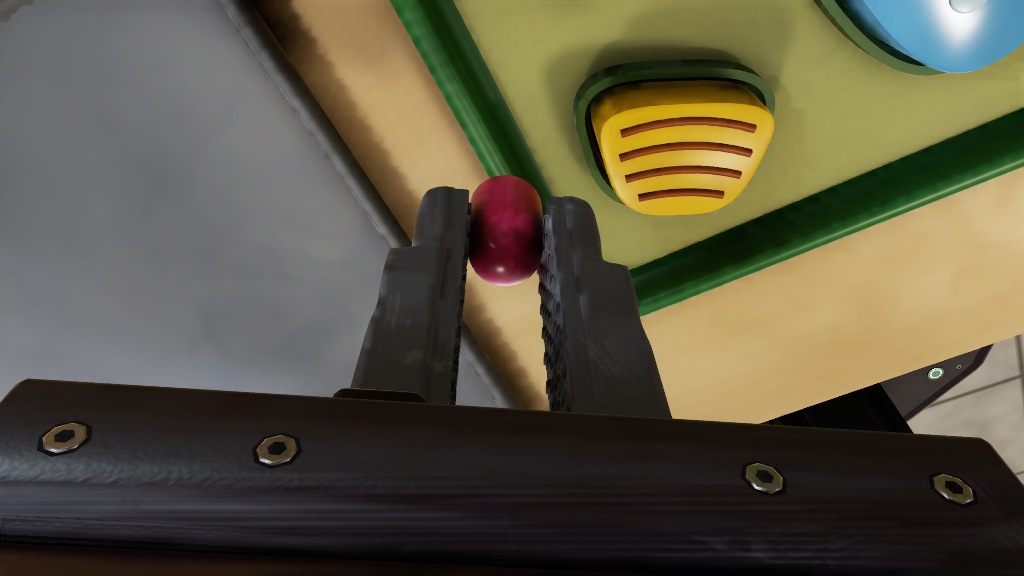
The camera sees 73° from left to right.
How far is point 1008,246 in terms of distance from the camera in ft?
0.802

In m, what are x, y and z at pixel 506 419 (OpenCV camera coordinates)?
(-0.001, 0.015, 0.077)

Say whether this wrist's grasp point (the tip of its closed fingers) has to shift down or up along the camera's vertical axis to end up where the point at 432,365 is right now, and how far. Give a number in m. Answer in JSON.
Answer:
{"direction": "down", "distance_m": 0.025}

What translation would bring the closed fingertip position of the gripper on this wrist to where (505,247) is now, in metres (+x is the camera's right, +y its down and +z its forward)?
(0.000, 0.005, -0.016)

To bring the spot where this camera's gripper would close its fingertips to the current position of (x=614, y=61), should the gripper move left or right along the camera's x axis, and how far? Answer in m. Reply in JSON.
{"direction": "right", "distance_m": 0.031}

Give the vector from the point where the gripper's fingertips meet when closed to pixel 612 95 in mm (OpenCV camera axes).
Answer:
(30, -41, 32)

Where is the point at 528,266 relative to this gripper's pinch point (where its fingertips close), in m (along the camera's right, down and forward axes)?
(0.005, 0.009, -0.012)

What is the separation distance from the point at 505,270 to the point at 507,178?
2.8cm

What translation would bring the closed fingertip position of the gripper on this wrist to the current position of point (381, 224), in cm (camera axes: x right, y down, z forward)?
(-4.0, -0.7, 5.8)

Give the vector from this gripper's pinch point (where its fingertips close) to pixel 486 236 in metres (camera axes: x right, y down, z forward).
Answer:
(-0.004, 0.003, -0.015)

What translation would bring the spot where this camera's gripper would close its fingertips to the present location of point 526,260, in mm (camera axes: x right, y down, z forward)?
(5, 8, -14)

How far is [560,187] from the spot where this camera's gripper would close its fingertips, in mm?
63

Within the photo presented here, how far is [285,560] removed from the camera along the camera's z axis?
0.060 meters

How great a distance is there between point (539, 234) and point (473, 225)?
0.048ft

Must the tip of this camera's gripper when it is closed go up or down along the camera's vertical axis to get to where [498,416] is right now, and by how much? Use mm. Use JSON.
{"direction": "down", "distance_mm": 28}

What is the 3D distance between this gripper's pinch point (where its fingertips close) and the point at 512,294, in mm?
92

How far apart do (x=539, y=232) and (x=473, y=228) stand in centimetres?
1.5

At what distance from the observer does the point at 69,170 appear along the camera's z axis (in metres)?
0.219

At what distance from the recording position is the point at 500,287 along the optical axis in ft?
0.826

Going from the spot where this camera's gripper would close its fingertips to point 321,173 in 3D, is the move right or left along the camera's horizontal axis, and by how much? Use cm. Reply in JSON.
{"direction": "left", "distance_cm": 5.9}
